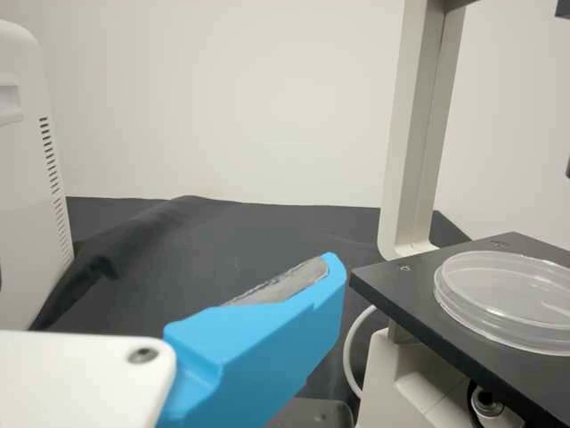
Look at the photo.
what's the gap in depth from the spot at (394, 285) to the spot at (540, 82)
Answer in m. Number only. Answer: 0.564
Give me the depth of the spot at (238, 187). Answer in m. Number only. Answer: 0.983
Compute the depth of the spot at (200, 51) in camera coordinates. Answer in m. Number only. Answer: 0.883
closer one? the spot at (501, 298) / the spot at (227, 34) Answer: spot at (501, 298)
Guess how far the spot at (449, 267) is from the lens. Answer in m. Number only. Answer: 0.254
